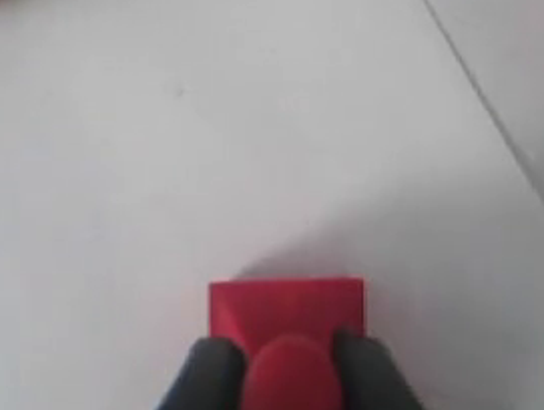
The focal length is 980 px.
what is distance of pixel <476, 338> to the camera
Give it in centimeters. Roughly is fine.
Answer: 15
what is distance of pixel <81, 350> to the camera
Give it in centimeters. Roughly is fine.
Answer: 15
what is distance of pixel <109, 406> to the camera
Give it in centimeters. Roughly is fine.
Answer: 15
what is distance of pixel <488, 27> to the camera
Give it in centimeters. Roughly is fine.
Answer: 15
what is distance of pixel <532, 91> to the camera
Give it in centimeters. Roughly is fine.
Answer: 15
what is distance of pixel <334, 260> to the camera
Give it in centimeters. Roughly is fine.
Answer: 15
